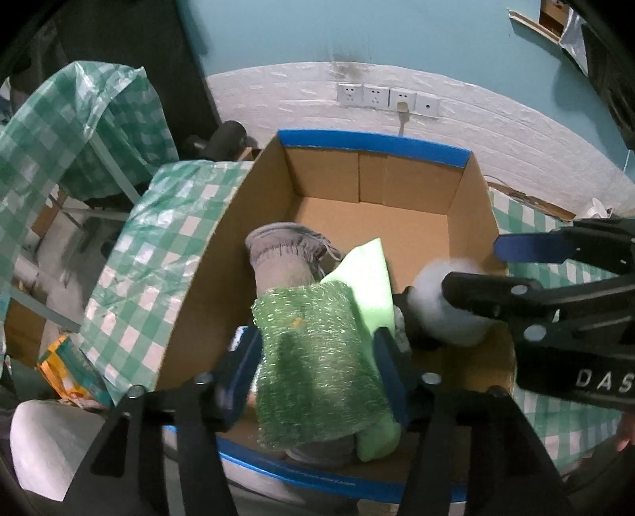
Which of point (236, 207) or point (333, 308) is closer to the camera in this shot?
point (333, 308)

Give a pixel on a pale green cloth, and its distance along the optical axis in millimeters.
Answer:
(369, 274), 197 millimeters

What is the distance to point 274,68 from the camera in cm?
59.7

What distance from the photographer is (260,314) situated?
0.165m

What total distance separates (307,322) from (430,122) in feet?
2.662

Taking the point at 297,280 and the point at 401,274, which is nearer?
the point at 297,280

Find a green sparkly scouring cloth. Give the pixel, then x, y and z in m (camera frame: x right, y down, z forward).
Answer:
(314,357), at (-0.001, 0.056, 0.145)

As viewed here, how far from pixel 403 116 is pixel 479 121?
270mm

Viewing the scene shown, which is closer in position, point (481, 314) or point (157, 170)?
point (481, 314)

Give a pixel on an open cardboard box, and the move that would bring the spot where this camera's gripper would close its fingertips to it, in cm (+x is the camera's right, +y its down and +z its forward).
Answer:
(397, 222), offset (10.5, -9.2, 16.7)

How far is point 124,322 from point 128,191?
339 millimetres

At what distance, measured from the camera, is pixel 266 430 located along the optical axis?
118 mm

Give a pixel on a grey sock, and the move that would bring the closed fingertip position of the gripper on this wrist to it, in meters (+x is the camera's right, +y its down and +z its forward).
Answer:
[282, 258], offset (-0.027, -0.042, 0.066)

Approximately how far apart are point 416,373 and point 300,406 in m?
0.079

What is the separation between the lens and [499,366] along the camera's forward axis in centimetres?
11.5

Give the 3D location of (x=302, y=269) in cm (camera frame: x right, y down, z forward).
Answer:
(-1.0, 0.2, 19.2)

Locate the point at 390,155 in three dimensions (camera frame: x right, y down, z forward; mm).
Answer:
(82, -123, 238)

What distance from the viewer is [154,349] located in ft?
0.833

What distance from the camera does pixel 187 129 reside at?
682 millimetres

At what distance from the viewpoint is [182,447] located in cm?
4.3

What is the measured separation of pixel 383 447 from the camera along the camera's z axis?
0.137 meters
